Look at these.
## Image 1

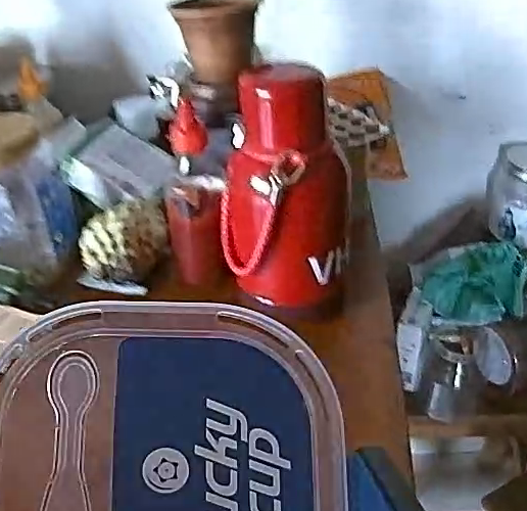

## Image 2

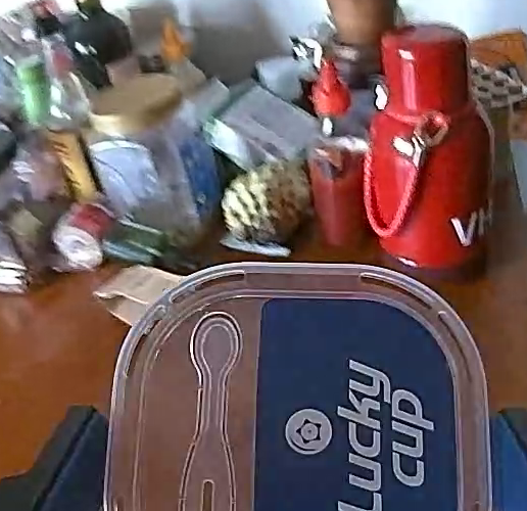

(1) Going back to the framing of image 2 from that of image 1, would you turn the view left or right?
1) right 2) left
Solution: 2
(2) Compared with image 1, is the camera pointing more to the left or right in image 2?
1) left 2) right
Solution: 1
